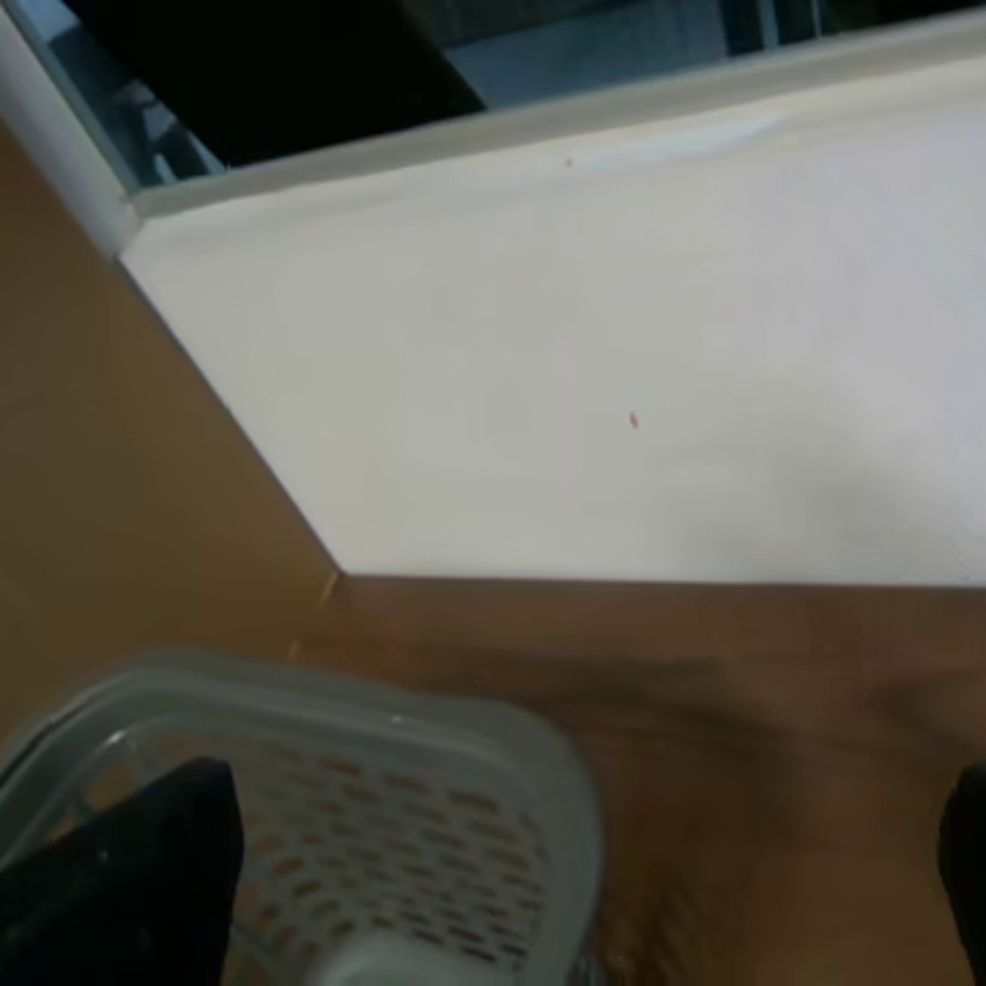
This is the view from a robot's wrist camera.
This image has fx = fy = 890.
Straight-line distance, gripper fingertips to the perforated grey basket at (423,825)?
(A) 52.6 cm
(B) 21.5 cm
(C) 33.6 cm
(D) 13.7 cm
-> (C) 33.6 cm
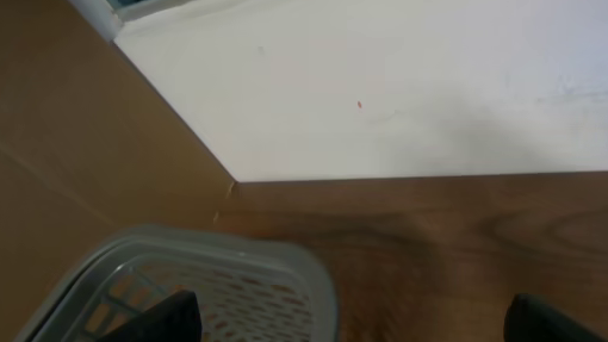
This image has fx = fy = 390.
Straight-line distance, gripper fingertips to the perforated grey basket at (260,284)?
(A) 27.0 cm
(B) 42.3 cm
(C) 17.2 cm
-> (A) 27.0 cm
